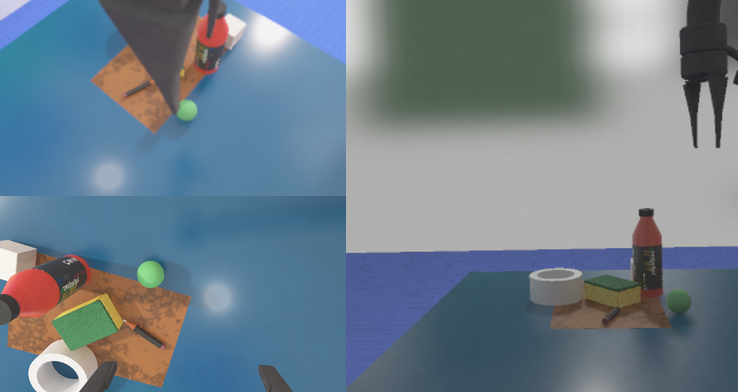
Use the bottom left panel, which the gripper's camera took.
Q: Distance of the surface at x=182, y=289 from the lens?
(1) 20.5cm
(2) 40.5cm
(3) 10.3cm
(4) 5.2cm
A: (2) 40.5cm
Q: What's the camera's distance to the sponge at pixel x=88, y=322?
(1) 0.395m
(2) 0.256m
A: (1) 0.395m
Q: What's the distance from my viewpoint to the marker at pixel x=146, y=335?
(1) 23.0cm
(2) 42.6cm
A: (2) 42.6cm
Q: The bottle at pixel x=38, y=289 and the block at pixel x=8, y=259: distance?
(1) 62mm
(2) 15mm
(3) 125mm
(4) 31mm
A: (3) 125mm
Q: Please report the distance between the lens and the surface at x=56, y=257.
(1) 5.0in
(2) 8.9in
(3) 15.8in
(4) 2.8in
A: (3) 15.8in
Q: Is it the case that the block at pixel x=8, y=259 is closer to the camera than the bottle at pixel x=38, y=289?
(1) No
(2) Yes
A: (1) No
